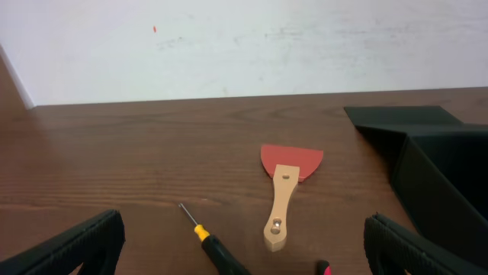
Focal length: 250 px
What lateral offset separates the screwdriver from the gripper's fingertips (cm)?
About 2.2 centimetres to the left.
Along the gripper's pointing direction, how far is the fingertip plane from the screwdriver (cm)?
Close to 9.2 centimetres.
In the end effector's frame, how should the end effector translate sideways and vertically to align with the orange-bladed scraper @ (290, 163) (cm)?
Move 6.6 centimetres to the right and 12.0 centimetres down.
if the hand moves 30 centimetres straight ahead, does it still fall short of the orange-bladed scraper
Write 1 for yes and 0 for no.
0
